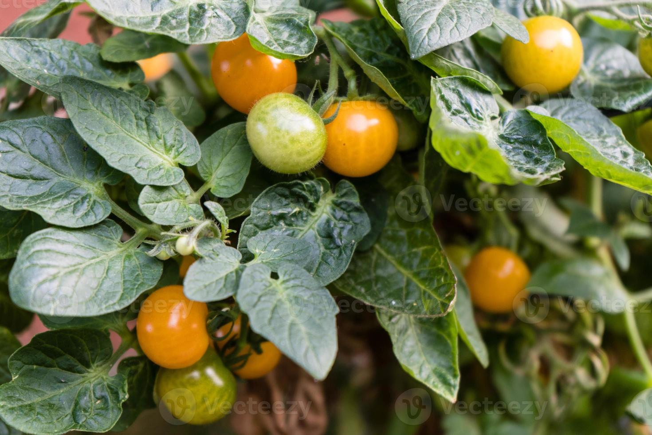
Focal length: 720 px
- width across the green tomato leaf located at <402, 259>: 0.04 meters
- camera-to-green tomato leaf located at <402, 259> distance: 0.23 meters
